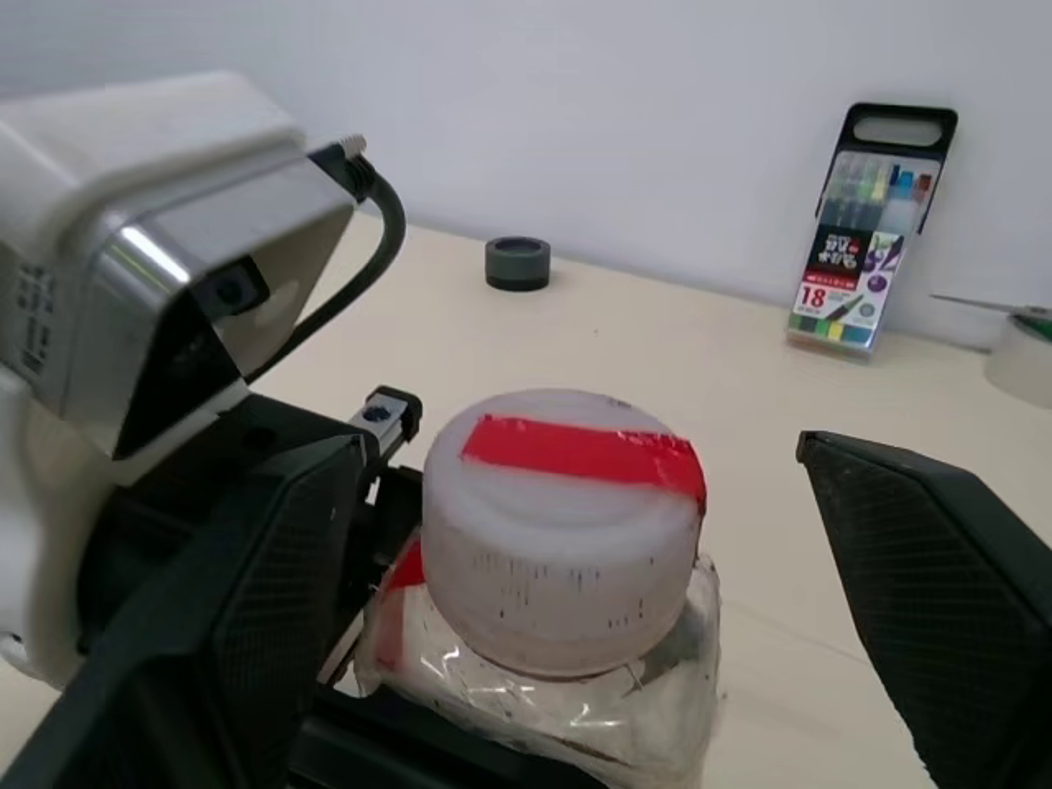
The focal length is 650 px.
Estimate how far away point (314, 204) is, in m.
0.098
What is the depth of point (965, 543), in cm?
6.6
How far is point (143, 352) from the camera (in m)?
0.082
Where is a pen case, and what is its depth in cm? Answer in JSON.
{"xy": [890, 156], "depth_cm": 54.7}
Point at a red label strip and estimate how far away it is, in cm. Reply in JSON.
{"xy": [513, 442], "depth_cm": 9.0}
